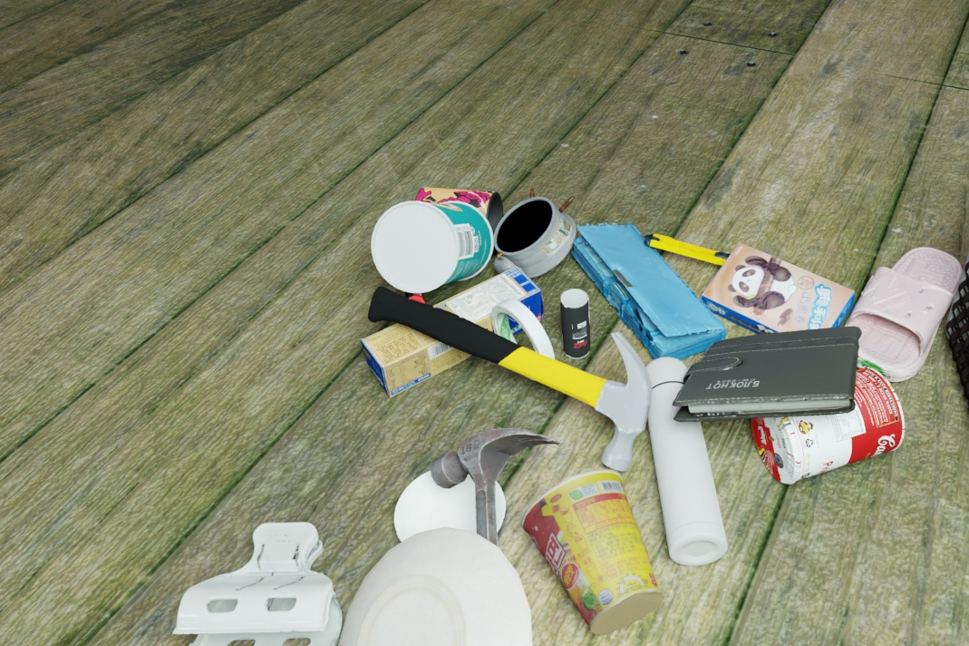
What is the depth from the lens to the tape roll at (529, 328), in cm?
90.7
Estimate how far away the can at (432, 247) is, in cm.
96.9
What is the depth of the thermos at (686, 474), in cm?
81.5
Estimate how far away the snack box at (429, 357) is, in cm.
95.2
